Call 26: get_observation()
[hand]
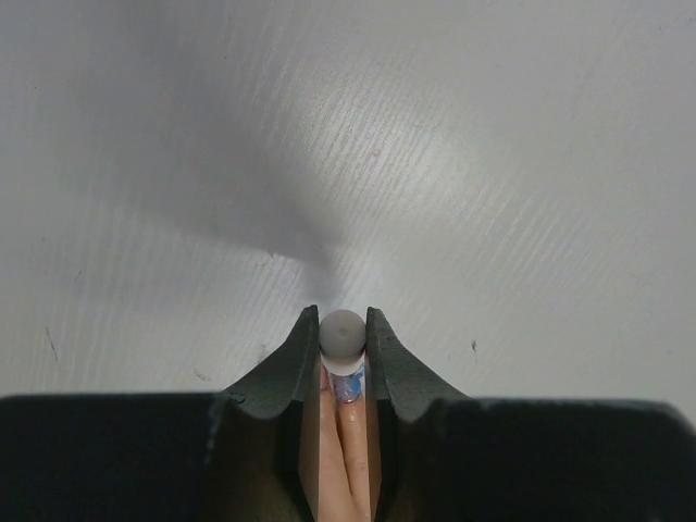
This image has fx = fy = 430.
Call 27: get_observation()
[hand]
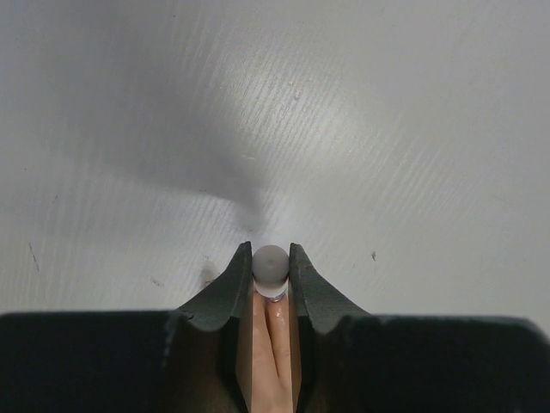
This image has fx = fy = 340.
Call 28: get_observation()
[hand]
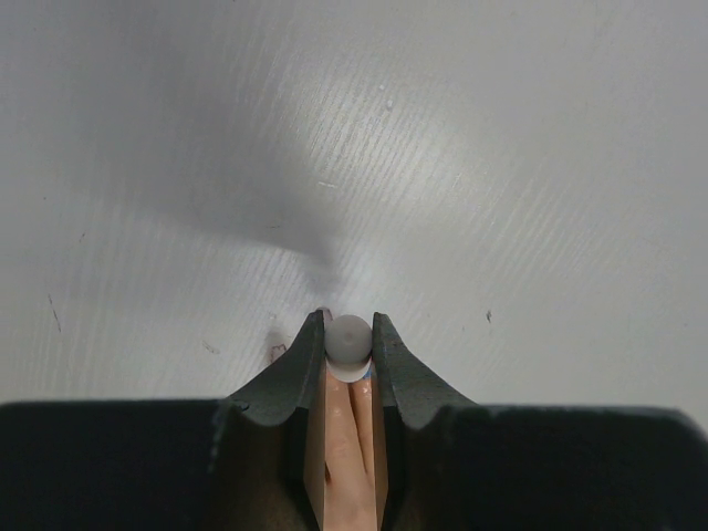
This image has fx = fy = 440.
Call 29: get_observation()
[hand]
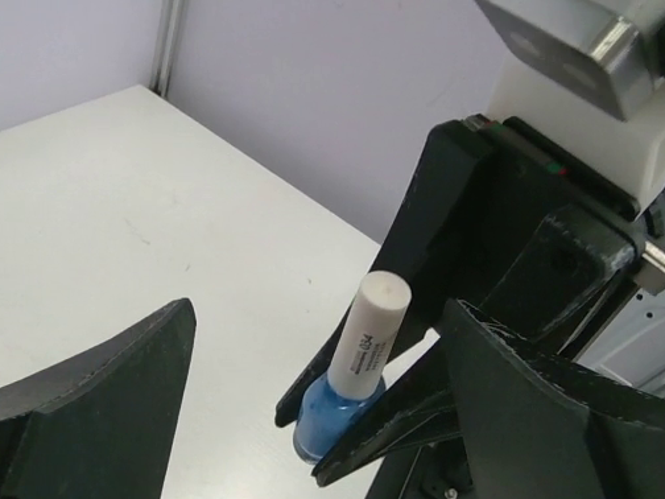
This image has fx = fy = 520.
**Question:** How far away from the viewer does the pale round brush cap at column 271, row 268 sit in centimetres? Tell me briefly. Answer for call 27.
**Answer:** It's about 12.8 cm away.

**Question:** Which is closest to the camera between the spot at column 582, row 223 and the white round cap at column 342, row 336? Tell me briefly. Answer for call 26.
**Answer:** Looks like the white round cap at column 342, row 336.

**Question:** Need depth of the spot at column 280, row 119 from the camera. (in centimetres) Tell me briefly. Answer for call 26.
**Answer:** Around 14.0 cm.

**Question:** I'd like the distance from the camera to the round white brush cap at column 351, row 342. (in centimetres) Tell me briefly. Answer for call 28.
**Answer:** Looks like 12.7 cm.

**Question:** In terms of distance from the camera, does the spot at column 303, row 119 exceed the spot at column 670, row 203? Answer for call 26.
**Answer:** No

